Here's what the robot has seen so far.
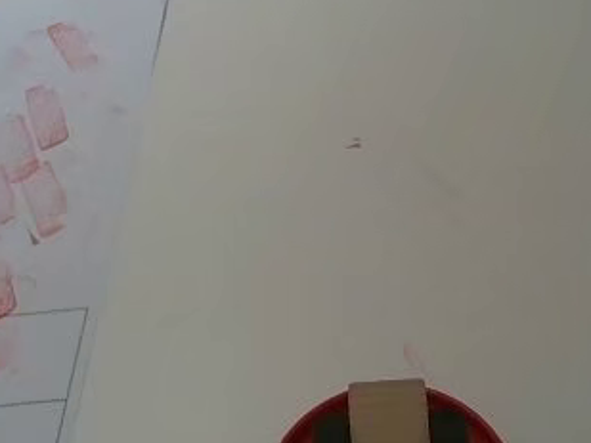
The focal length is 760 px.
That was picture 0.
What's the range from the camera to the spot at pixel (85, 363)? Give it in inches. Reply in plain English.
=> Estimated at 9.5 inches.
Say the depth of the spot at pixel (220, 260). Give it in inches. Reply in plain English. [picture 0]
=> 10.2 inches from the camera.
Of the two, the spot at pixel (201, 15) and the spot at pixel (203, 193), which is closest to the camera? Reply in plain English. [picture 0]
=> The spot at pixel (203, 193) is closer to the camera.
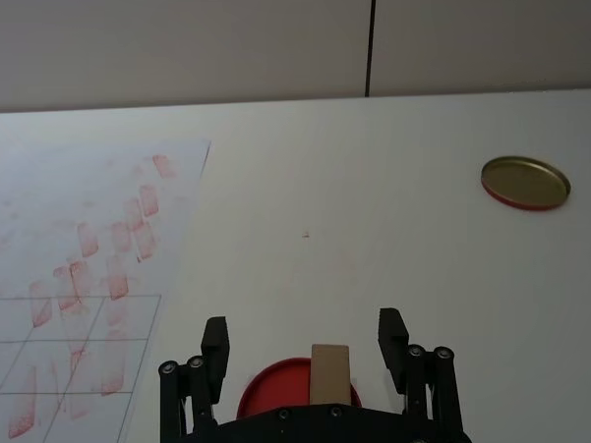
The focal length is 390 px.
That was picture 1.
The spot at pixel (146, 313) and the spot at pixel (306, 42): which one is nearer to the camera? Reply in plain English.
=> the spot at pixel (146, 313)
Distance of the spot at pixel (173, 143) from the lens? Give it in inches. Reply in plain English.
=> Looks like 15.1 inches.
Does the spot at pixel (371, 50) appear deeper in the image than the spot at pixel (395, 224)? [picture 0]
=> Yes.
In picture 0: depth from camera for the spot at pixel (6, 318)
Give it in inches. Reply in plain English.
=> Looks like 10.1 inches.
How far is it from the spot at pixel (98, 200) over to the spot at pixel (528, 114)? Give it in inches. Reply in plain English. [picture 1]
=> Around 16.3 inches.
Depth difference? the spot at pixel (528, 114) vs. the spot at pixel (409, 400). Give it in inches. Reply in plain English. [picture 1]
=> My estimate is 9.9 inches.
